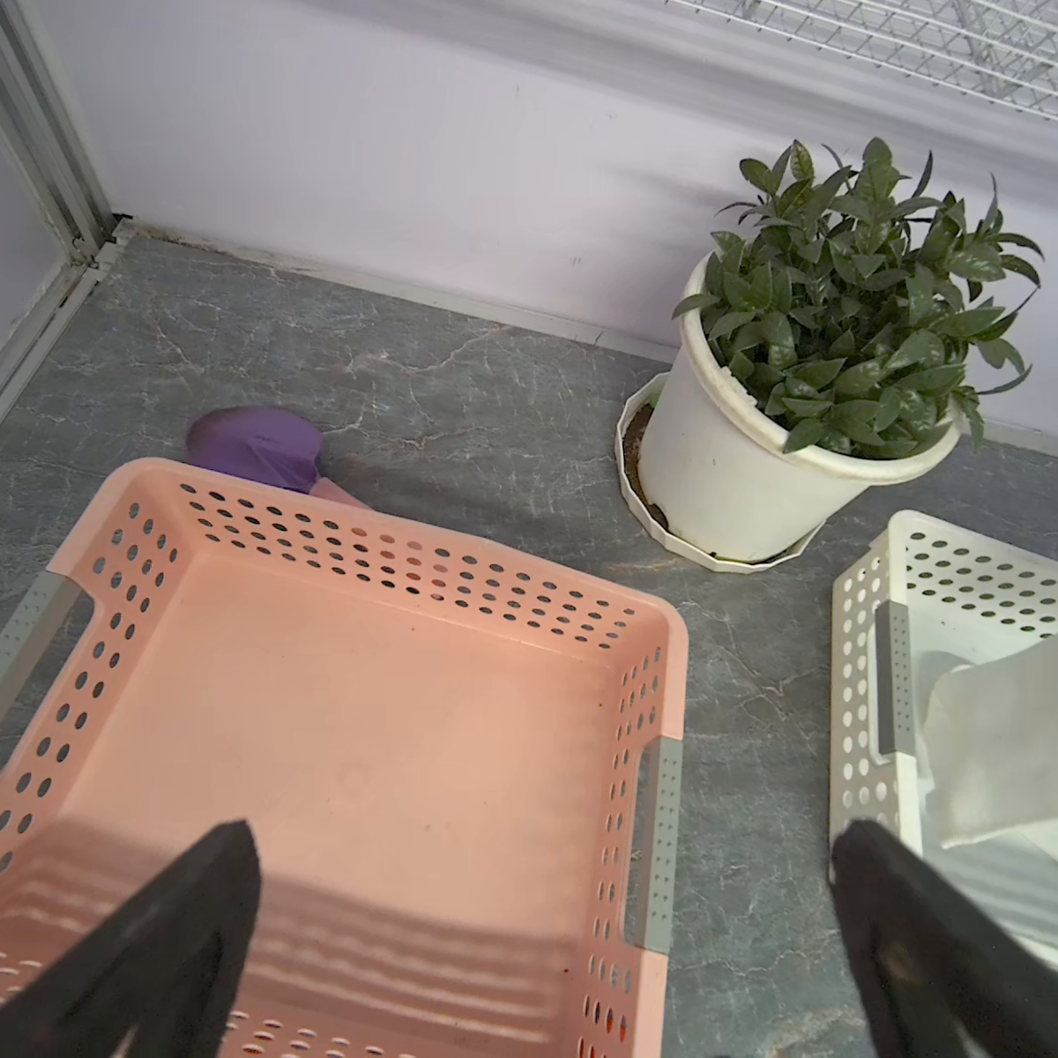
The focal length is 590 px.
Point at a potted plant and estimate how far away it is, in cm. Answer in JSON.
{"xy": [834, 314], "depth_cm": 31.9}
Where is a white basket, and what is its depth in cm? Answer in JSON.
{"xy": [987, 604], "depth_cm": 42.6}
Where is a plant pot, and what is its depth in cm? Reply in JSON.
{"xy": [740, 497], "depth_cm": 35.7}
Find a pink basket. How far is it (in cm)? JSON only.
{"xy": [334, 674], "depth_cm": 34.4}
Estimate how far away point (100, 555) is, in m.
0.282
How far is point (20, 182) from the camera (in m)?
0.438
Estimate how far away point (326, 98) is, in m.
0.410
